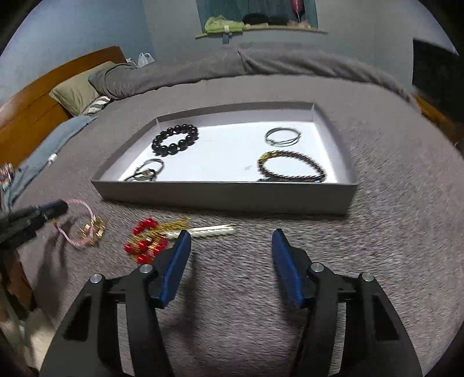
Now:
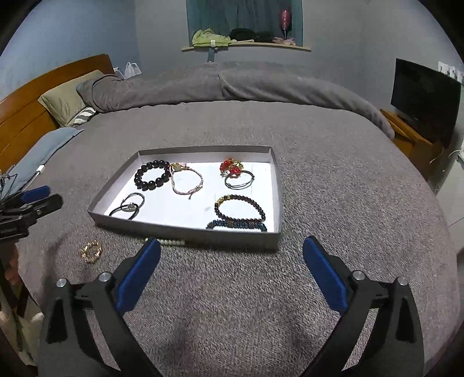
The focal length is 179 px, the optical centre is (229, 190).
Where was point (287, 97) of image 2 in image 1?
[312, 69]
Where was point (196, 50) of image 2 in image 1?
[209, 37]
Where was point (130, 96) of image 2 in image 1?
[146, 80]
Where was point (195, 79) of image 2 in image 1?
[214, 57]
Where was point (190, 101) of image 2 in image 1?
[211, 78]
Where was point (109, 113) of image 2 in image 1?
[124, 99]
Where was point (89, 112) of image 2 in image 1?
[104, 100]
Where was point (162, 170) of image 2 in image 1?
[186, 134]
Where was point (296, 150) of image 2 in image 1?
[337, 113]
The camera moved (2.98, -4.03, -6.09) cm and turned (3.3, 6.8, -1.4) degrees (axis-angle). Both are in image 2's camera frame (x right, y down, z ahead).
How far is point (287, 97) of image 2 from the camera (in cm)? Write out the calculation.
Match in image 1: (312, 69)
Lens distortion: too large to triangulate
Depth ~ 65.0 cm
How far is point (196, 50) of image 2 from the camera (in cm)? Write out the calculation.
Match in image 1: (209, 37)
Lens distortion: too large to triangulate
Depth ~ 174.6 cm
